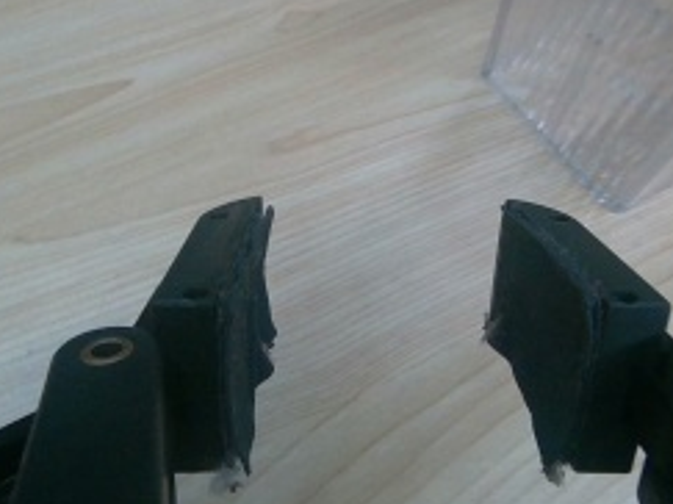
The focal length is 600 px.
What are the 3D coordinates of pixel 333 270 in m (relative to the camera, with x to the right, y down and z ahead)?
(-0.001, 0.006, 0.198)

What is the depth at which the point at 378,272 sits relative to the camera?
0.199 meters

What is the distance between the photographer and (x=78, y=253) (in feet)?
0.641

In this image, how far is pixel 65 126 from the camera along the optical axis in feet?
0.716

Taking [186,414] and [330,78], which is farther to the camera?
[330,78]

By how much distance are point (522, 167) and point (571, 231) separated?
135mm

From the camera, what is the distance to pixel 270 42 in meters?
0.245

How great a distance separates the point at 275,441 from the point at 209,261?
0.332 ft

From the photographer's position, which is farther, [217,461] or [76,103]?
[76,103]

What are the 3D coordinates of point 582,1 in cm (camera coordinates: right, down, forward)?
(7.5, -7.6, 18.0)

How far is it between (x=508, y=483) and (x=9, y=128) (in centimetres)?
20.6

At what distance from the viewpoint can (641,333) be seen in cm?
7.5

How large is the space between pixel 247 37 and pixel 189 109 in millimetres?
44

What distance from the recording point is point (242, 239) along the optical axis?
9.2 centimetres

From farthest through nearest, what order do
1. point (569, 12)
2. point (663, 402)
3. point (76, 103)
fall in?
point (76, 103)
point (569, 12)
point (663, 402)

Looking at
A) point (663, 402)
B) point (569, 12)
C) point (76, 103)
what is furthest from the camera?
point (76, 103)

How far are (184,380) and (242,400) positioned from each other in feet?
0.034

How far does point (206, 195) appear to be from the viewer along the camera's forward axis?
8.21 inches

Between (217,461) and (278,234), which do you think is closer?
(217,461)

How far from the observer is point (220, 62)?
0.238 meters

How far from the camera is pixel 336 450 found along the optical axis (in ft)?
0.564

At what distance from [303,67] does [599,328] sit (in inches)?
7.45

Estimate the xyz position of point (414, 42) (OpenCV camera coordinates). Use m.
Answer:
(0.032, -0.088, 0.249)
